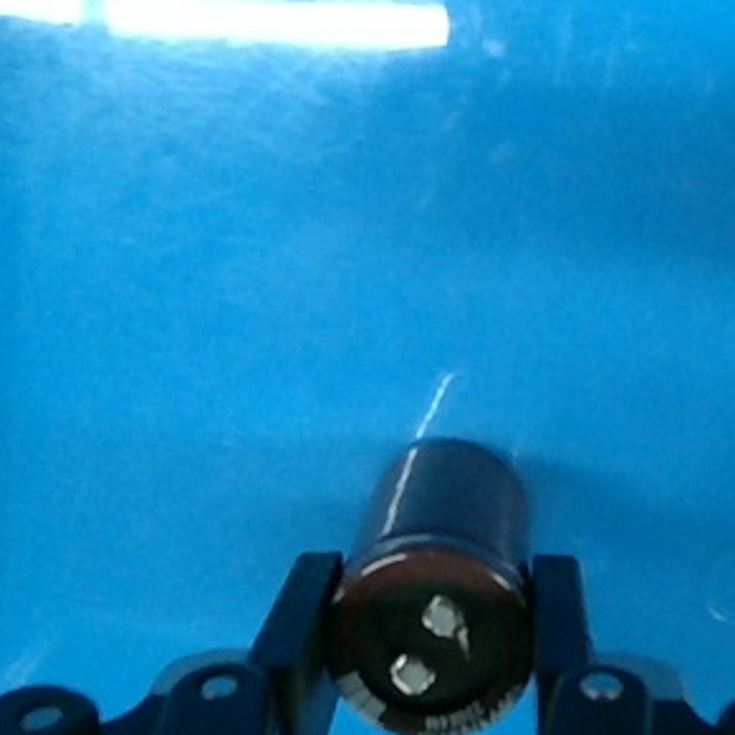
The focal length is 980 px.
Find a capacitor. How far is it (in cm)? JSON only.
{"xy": [428, 632], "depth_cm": 14.1}
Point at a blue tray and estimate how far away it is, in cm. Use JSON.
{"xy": [226, 84], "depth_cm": 16.9}
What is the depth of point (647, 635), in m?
0.185
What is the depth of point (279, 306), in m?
0.177
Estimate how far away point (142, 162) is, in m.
0.173
